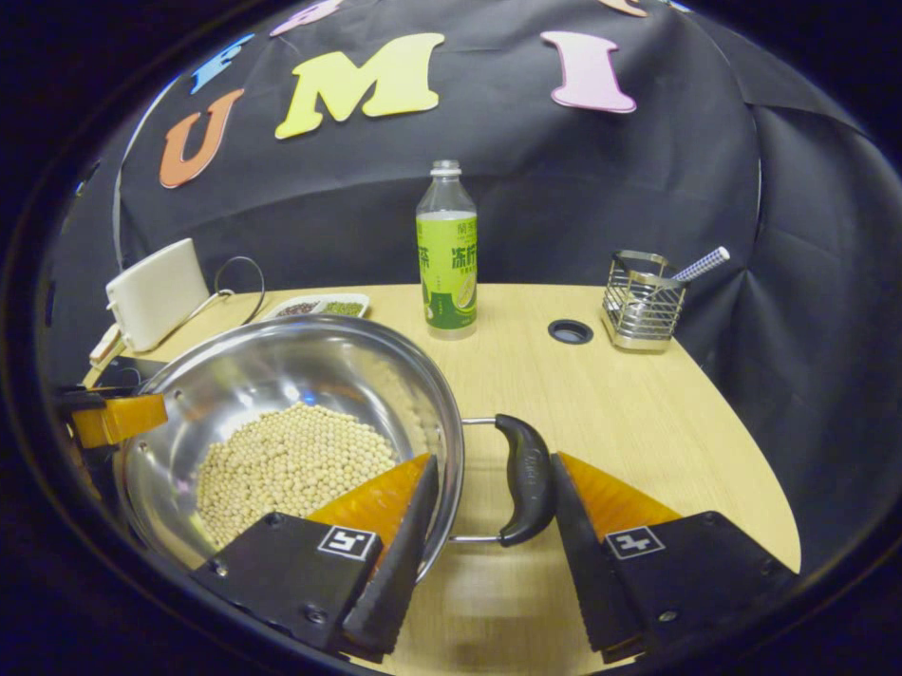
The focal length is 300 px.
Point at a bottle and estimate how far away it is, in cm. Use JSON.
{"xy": [447, 253], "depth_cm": 28.7}
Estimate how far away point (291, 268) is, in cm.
54.6
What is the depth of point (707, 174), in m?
0.434
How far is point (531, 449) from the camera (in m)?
0.134
